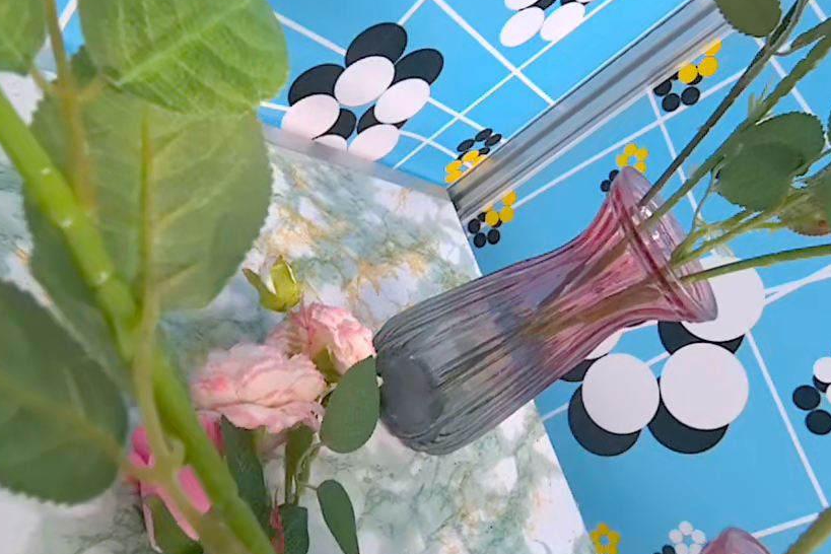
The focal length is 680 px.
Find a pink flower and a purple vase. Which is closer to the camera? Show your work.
Pink flower: pixel (256, 385), depth ≈ 34.5 cm
Purple vase: pixel (479, 347), depth ≈ 45.4 cm
Comparison: 34.5 < 45.4
Closer to the camera: pink flower
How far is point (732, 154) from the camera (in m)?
0.329
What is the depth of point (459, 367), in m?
0.462
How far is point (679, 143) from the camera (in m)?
0.688
